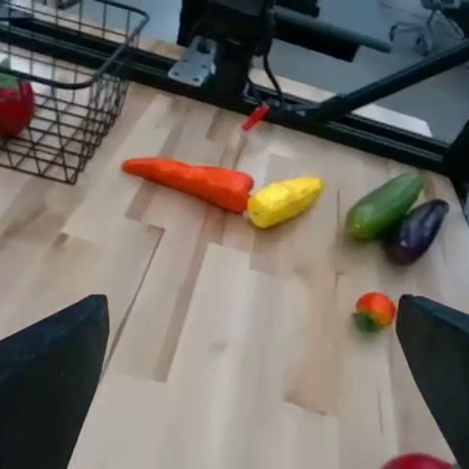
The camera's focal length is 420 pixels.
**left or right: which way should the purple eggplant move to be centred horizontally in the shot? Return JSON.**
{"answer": "left"}

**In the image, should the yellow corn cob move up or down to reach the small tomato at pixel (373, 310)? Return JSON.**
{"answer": "down"}

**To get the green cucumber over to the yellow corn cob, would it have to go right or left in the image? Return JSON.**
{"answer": "left"}

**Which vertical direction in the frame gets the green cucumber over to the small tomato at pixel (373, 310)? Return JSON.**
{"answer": "down"}

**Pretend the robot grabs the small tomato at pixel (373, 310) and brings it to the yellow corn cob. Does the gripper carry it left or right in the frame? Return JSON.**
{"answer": "left"}

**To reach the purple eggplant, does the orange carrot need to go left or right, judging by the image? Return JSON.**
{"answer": "right"}

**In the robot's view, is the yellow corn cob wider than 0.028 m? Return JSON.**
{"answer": true}

